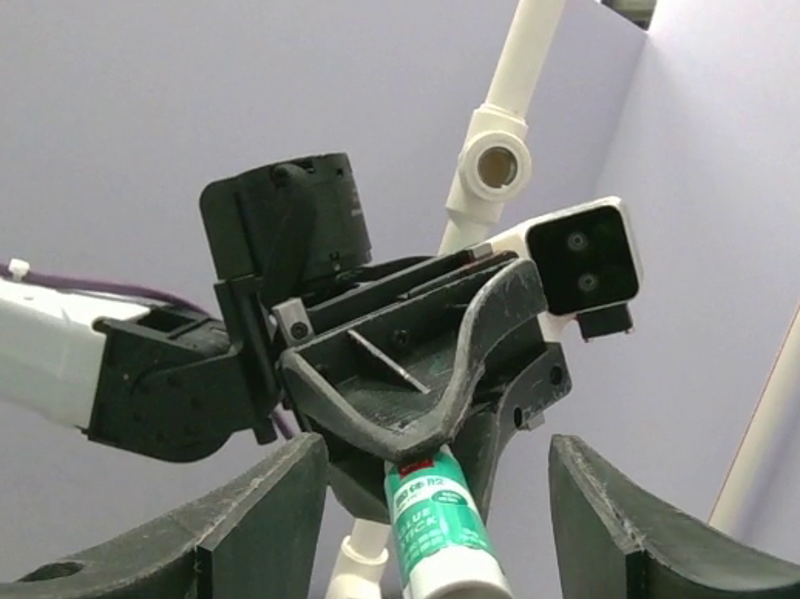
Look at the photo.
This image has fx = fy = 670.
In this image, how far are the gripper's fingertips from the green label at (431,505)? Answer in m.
0.015 metres
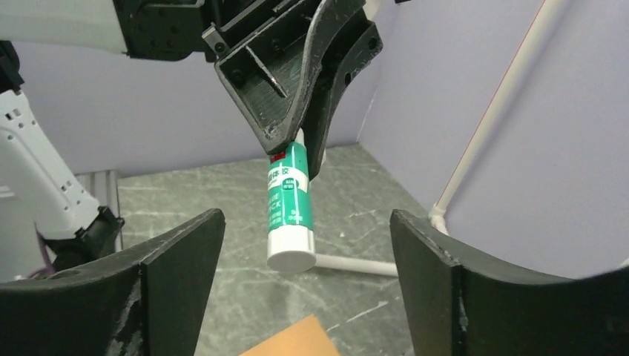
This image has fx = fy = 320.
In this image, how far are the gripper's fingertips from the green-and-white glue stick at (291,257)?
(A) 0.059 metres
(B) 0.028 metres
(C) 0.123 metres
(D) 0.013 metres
(B) 0.028 metres
